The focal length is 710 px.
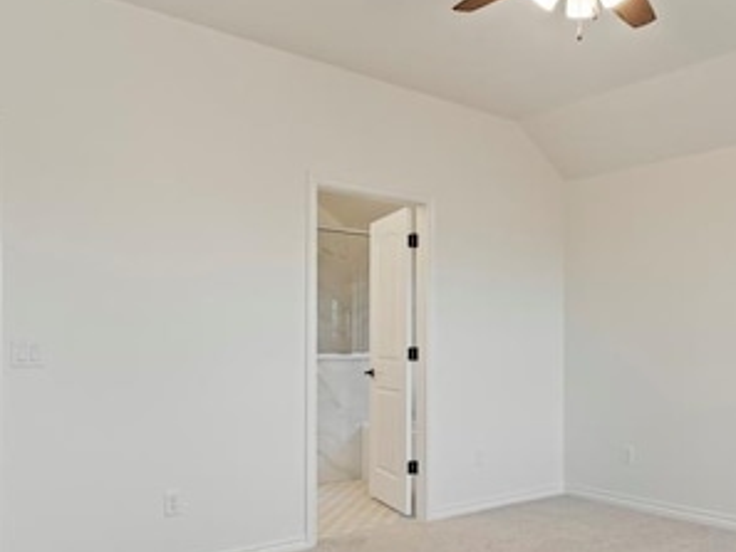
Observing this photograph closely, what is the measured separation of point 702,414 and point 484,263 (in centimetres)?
178

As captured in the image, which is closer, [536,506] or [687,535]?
[687,535]

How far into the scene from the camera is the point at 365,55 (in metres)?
4.08

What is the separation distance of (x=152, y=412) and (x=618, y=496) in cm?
309

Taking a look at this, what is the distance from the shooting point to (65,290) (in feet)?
11.5

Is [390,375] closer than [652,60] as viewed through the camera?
No

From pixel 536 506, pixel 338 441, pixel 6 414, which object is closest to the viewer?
pixel 6 414

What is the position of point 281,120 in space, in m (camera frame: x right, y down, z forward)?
(-0.43, -0.83, 4.14)

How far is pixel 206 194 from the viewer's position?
389 cm

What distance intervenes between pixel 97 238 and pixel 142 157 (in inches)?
17.8

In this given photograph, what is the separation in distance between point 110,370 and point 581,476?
3259 millimetres

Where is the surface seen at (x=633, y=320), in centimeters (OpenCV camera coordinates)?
(186, 31, 473)

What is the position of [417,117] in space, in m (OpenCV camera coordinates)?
(0.35, -0.99, 4.62)

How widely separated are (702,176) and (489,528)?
8.64 ft

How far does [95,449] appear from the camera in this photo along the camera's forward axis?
3500 millimetres

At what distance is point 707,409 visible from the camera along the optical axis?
4.19m

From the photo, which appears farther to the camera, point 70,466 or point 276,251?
point 276,251

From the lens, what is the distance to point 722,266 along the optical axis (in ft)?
13.8

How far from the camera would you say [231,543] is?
3.79m

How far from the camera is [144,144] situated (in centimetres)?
374

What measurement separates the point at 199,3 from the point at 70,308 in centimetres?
151

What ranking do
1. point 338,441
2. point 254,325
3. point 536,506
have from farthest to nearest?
point 338,441
point 536,506
point 254,325

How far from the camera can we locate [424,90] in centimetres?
457
